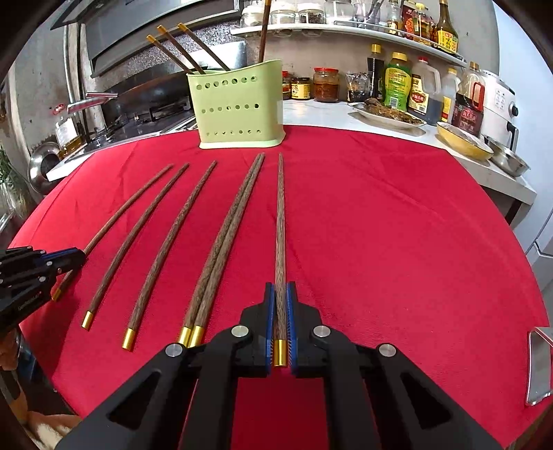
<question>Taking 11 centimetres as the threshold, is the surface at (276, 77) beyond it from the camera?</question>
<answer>Yes.</answer>
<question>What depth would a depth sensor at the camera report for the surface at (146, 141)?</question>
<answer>Approximately 42 centimetres.</answer>
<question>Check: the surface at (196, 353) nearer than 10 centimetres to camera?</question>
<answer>Yes.</answer>
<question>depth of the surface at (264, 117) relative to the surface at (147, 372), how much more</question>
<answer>Approximately 23 centimetres.</answer>
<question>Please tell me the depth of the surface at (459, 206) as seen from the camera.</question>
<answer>Approximately 20 centimetres.</answer>
